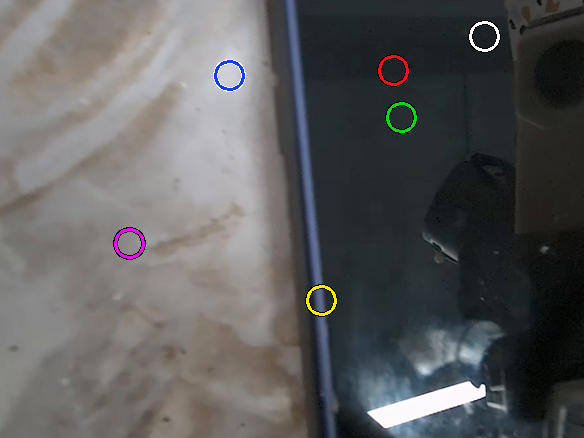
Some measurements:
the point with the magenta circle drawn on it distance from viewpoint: 9 cm
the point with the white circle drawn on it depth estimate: 10 cm
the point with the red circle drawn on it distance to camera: 10 cm
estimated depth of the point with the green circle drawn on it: 10 cm
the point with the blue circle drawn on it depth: 9 cm
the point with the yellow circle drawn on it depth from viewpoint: 10 cm
